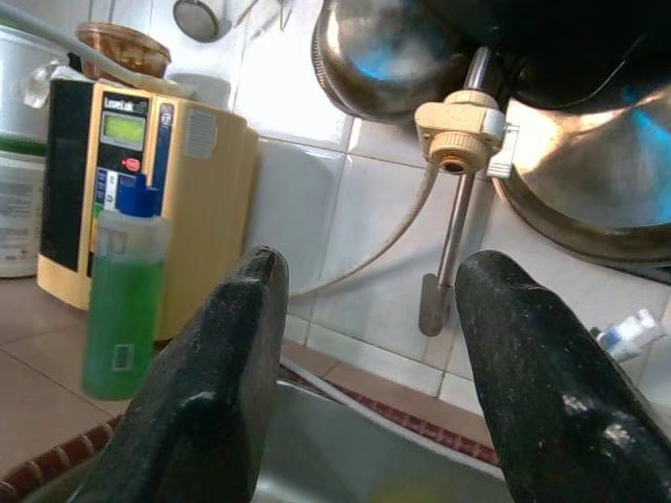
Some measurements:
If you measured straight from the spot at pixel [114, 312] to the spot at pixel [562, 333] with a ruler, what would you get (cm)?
That's roughly 39.1 cm.

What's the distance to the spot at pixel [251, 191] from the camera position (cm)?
Approximately 61.2 cm.

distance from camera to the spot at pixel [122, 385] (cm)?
Somewhere near 39.2 cm.

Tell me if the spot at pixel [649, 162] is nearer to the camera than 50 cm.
Yes

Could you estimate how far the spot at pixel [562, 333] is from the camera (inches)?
It's roughly 2.6 in from the lens.

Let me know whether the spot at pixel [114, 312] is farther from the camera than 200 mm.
Yes

